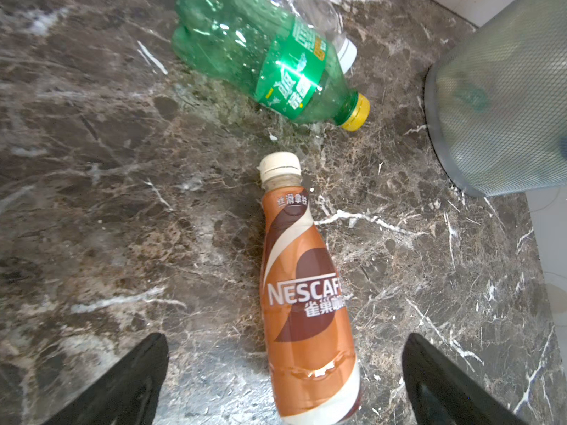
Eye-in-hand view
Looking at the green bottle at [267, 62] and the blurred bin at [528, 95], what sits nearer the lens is the green bottle.
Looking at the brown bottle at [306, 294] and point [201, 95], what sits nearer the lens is the brown bottle at [306, 294].
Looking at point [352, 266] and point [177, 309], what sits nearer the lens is point [177, 309].
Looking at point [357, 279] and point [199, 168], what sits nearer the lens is point [199, 168].
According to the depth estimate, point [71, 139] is 6 in from the camera.
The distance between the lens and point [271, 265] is 6 in.
